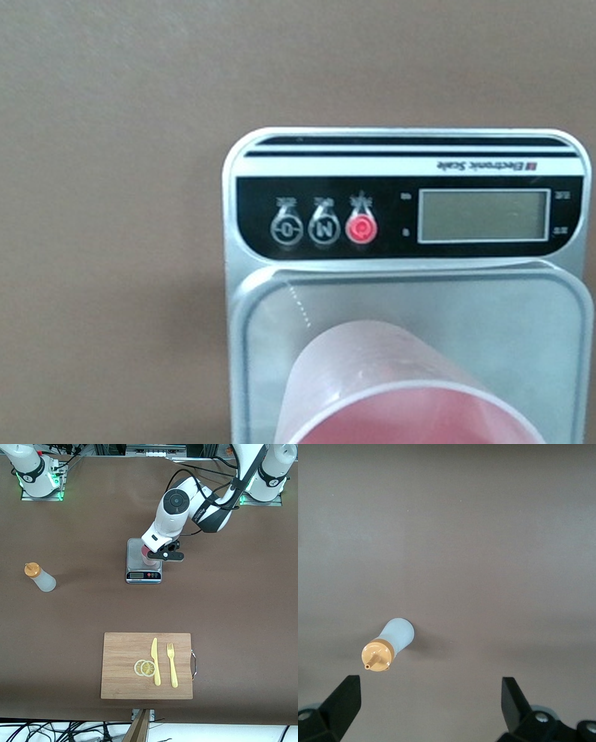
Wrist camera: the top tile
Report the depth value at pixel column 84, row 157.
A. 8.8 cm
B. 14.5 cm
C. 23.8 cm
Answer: C
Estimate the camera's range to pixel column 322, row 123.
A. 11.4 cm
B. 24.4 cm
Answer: B
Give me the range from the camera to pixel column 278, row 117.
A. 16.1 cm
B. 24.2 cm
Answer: B
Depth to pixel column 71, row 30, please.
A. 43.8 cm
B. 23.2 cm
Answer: B
